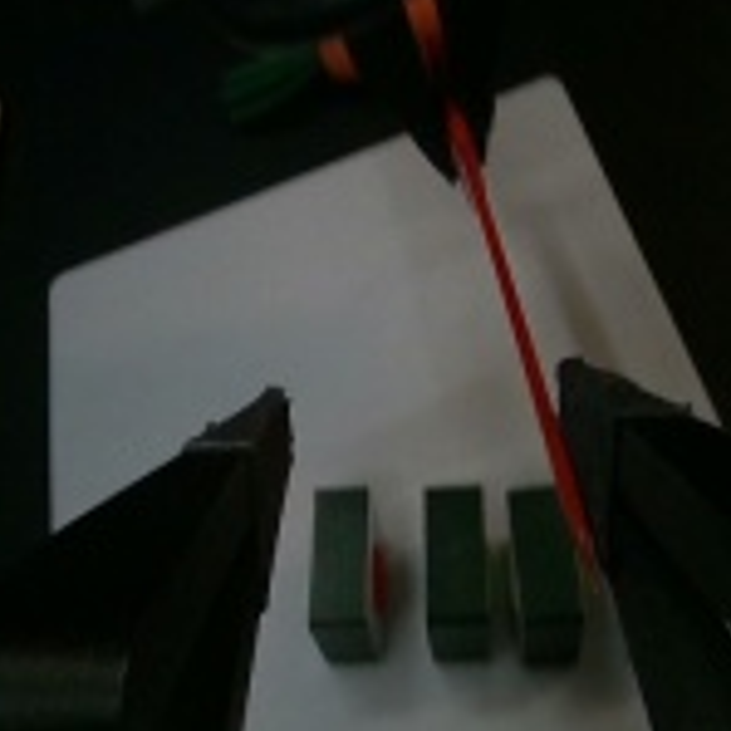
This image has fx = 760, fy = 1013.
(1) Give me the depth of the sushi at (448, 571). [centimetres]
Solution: 23.0cm.
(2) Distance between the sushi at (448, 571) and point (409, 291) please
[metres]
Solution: 0.112m.
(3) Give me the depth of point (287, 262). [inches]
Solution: 13.3in.
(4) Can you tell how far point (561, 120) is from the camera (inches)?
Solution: 13.3in.
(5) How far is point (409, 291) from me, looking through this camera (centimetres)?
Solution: 31.7cm.
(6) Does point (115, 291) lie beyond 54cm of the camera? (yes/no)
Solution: No.
